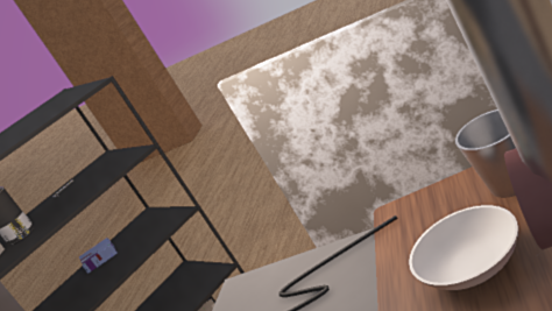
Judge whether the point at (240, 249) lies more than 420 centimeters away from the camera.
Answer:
No.
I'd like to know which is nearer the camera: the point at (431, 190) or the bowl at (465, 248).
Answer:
The bowl at (465, 248).
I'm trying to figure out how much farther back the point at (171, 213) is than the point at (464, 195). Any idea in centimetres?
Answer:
103.6 centimeters.
